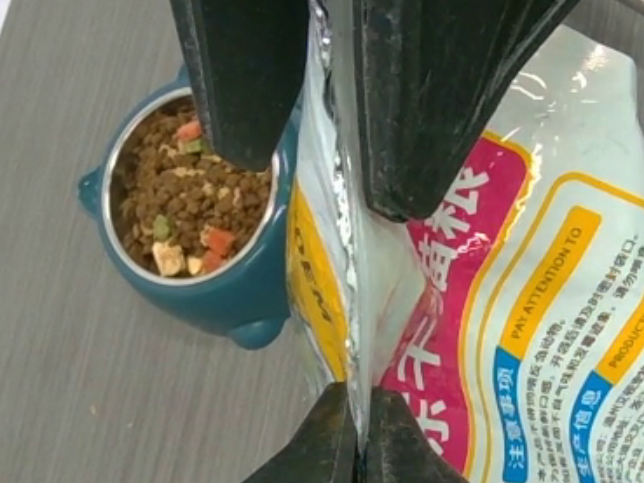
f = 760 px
[request] Range to the spot at (322, 133)? I need it in centimetres.
[reply] 12.8 centimetres
[request] Report the depth difference of the spot at (30, 93) with respect to the spot at (480, 79). I need it in centimetres.
[reply] 54.8 centimetres
[request] Which of the spot at (594, 309) and the spot at (419, 89) is at the greater distance from the camera?
[reply] the spot at (594, 309)
[request] Give me the direct distance from the spot at (505, 367) to the spot at (419, 89). I need it in centimetres.
[reply] 10.4 centimetres
[request] Distance between the spot at (480, 79) and the spot at (527, 32) please
I need it in centimetres.
[reply] 1.2 centimetres
[request] Is the spot at (527, 32) in excess of 6 centimetres from the lens? Answer yes or no.
[reply] yes
[request] The spot at (594, 309) is how far from the spot at (30, 93)? I need it in centimetres.
[reply] 57.9 centimetres
